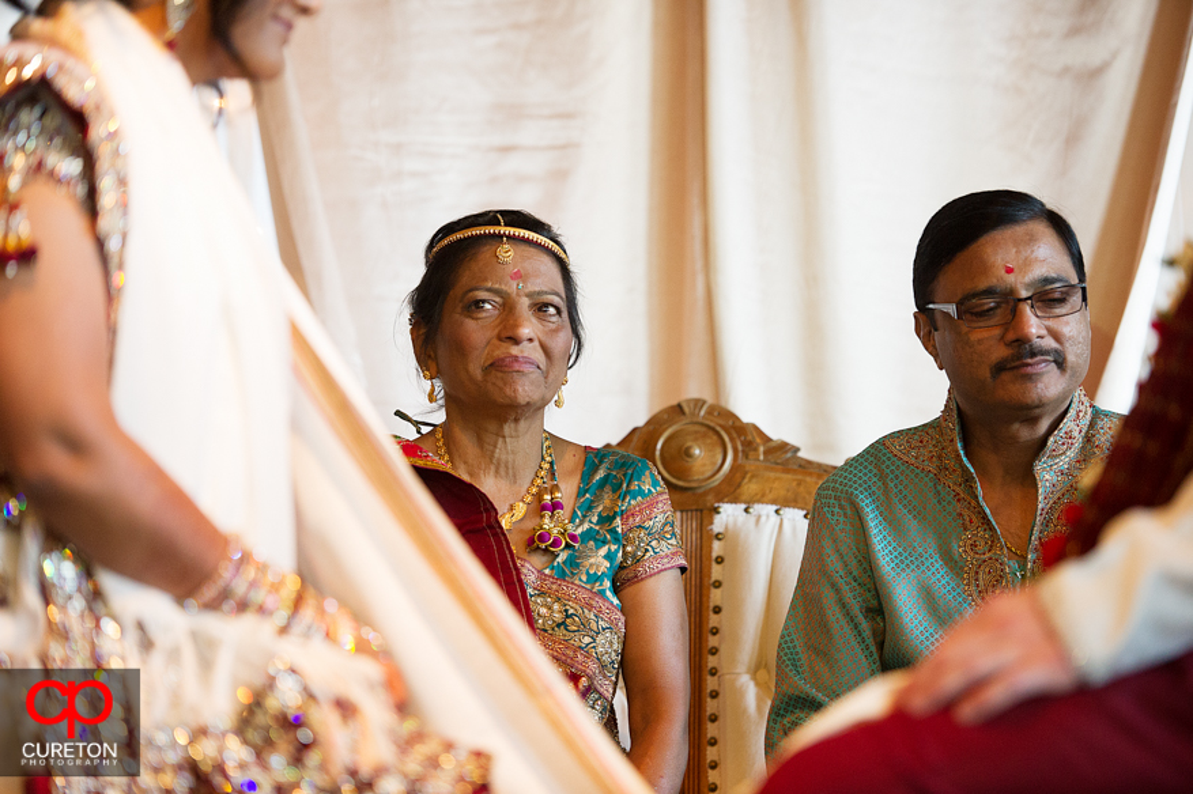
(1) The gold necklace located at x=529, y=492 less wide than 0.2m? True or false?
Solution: True
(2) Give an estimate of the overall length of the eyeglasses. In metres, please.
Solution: 0.16
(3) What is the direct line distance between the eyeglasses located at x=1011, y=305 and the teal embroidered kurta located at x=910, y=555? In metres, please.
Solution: 0.27
